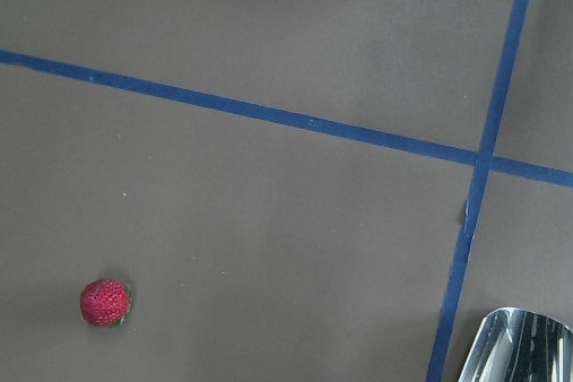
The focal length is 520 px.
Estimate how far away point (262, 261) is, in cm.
36.4
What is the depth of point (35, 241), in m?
0.37
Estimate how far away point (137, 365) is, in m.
0.36
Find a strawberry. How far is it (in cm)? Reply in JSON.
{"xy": [104, 298], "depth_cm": 34.4}
